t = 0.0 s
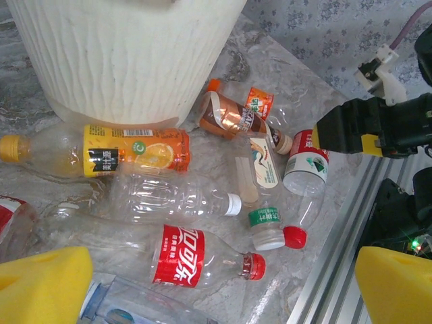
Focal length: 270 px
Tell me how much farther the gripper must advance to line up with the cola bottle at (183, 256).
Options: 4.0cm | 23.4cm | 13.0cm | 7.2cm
13.0cm
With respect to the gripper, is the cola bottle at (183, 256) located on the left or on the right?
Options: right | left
left
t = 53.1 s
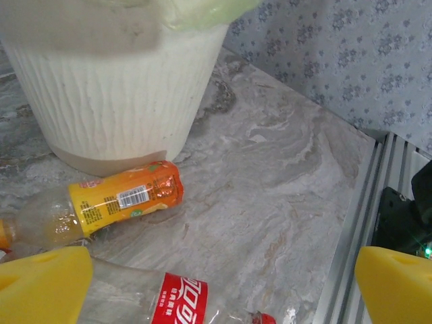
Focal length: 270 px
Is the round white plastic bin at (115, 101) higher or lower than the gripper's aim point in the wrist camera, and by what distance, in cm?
1.6cm up
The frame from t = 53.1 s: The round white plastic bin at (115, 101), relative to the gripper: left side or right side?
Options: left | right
left
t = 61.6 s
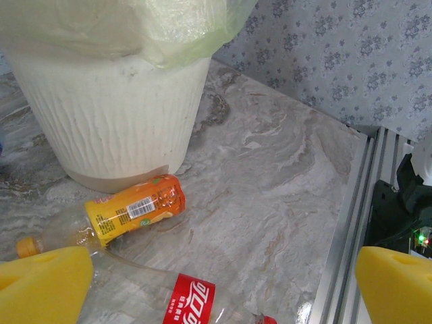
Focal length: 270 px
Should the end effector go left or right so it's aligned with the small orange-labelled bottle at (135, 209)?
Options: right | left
left
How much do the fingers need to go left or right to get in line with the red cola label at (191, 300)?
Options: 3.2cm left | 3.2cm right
3.2cm left
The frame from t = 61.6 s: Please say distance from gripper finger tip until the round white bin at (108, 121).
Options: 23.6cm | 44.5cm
23.6cm
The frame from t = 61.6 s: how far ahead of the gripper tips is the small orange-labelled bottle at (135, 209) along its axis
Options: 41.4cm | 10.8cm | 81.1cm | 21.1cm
21.1cm
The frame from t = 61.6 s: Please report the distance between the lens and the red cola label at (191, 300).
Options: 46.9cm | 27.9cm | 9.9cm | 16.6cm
27.9cm
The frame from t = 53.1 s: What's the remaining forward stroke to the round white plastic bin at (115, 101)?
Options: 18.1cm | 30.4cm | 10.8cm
18.1cm
